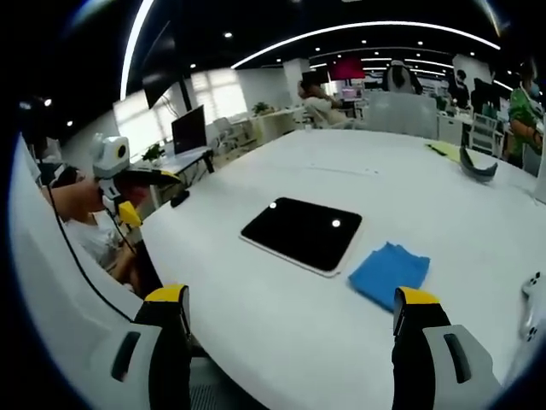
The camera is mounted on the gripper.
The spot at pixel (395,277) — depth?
9 in.
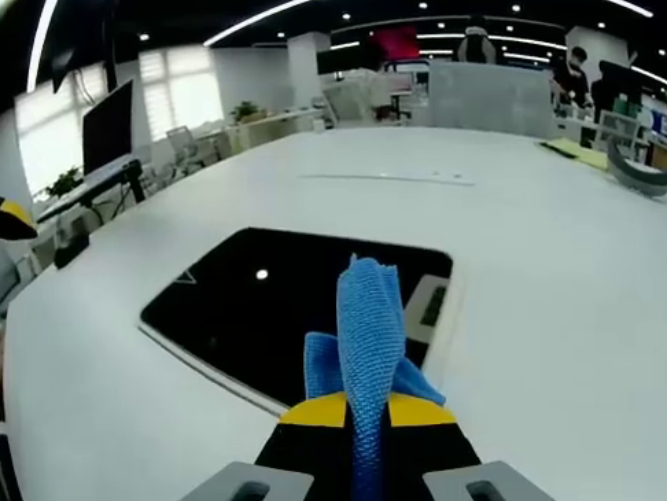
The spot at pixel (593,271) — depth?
7 in.
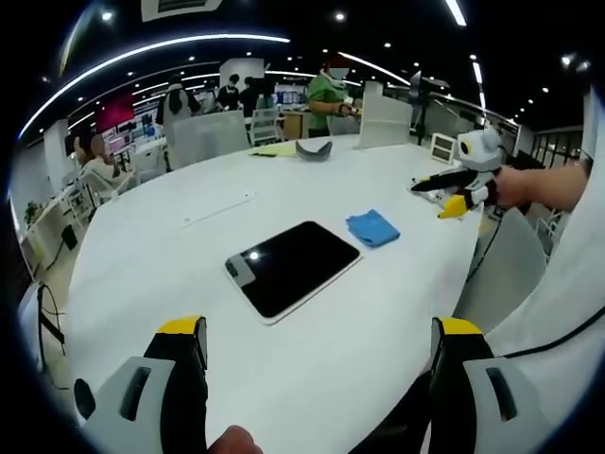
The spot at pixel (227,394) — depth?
7 in.
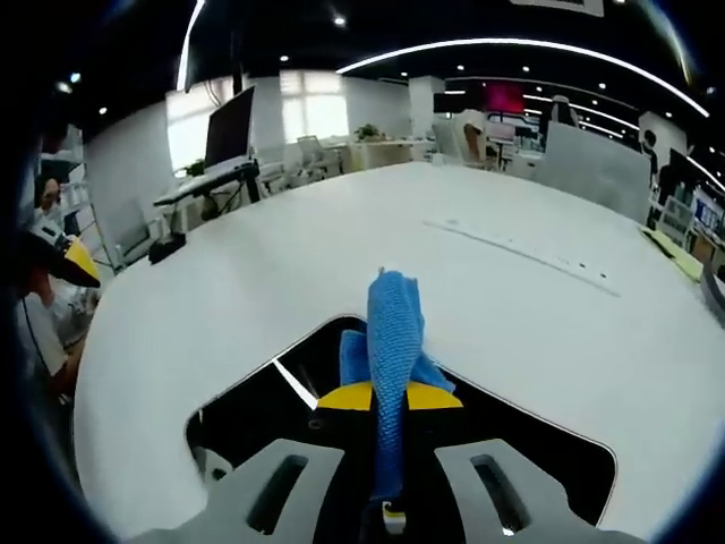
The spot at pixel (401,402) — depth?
3 in.
